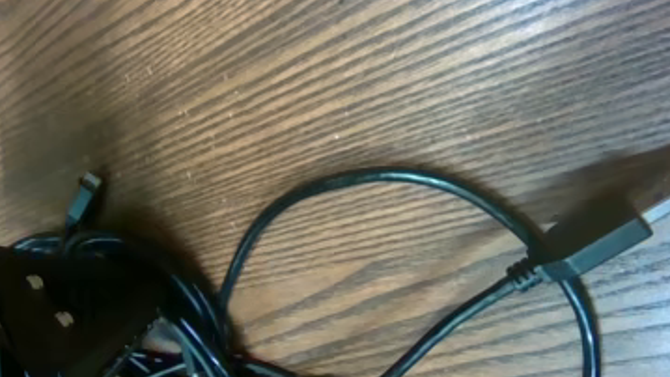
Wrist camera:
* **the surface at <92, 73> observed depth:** 0.241 m
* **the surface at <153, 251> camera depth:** 0.260 m
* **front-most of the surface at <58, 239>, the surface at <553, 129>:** The surface at <553, 129>
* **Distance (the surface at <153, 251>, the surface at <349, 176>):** 0.106 m
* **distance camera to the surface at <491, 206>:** 0.186 m
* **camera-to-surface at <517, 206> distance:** 0.185 m
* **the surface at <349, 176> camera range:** 0.205 m
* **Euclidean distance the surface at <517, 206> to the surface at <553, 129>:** 0.025 m
